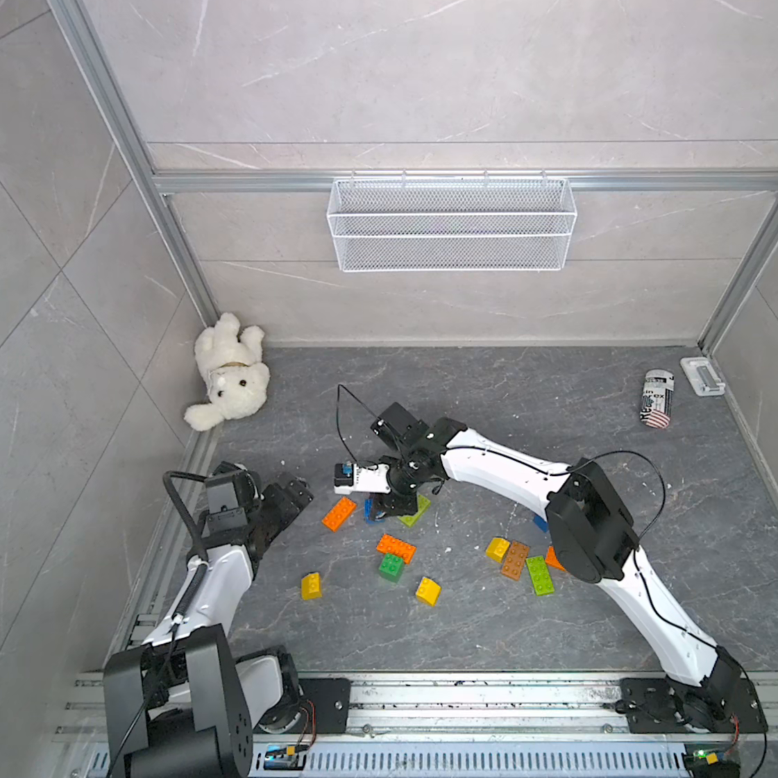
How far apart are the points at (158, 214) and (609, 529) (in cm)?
96.1
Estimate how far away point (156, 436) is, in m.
0.99
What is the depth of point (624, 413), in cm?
111.0
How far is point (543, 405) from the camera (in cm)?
111.6
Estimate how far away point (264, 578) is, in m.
0.88
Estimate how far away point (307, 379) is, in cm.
117.1
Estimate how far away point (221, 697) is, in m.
0.42
